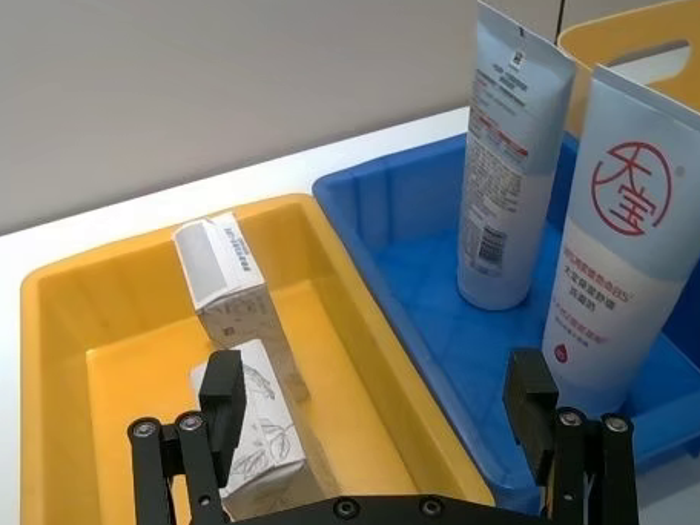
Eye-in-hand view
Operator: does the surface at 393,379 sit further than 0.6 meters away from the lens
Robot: No
